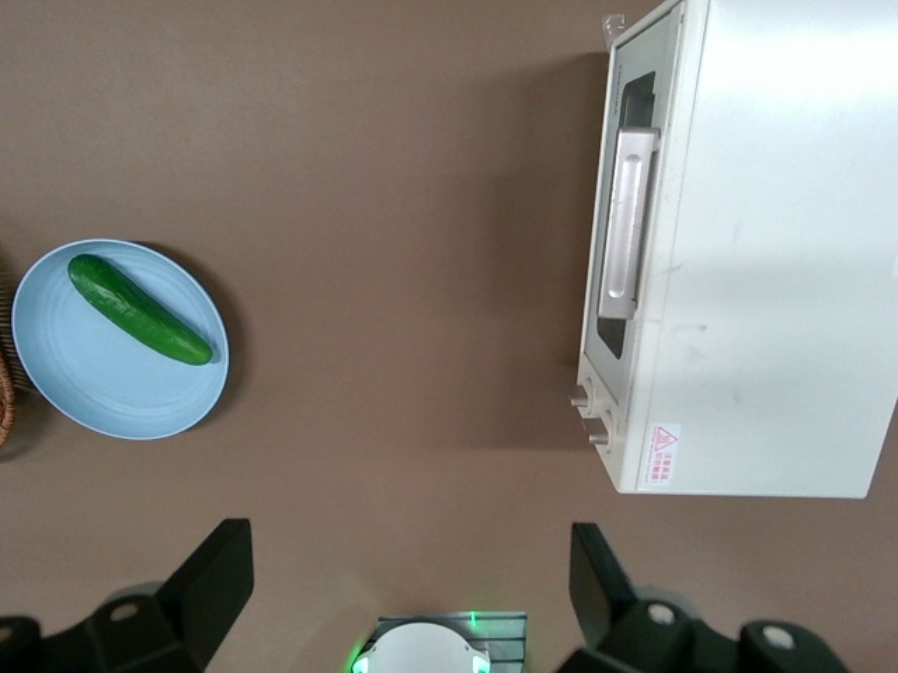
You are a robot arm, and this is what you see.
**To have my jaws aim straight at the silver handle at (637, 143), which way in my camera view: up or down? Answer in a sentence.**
Nudge it up.

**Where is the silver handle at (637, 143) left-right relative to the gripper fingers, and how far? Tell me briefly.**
Maybe 5 inches right.

